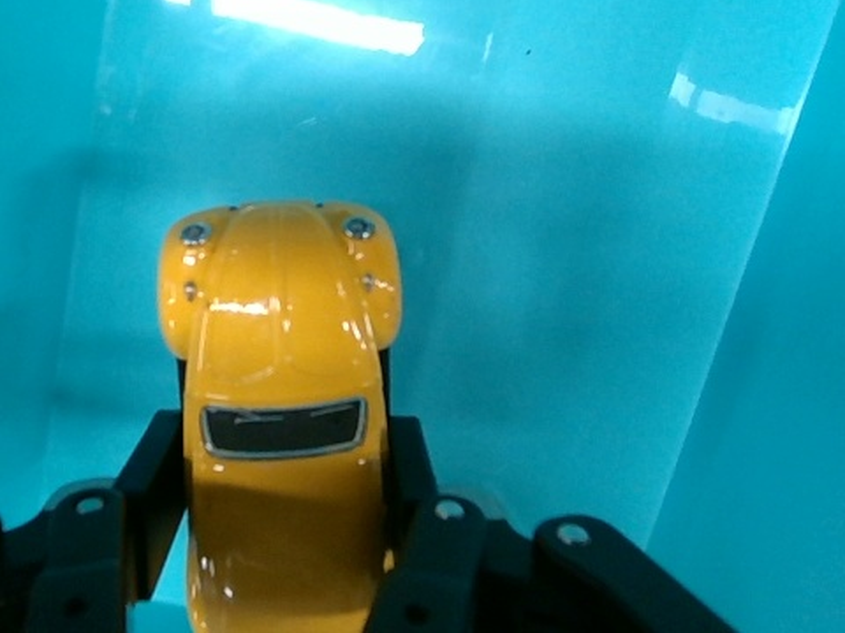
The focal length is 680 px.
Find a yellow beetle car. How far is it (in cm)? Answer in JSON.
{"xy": [279, 291], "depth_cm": 13.0}
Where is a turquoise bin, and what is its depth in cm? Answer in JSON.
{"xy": [564, 27], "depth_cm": 21.7}
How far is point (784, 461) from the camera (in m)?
0.202
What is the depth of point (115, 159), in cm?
22.8
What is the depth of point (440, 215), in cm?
23.1
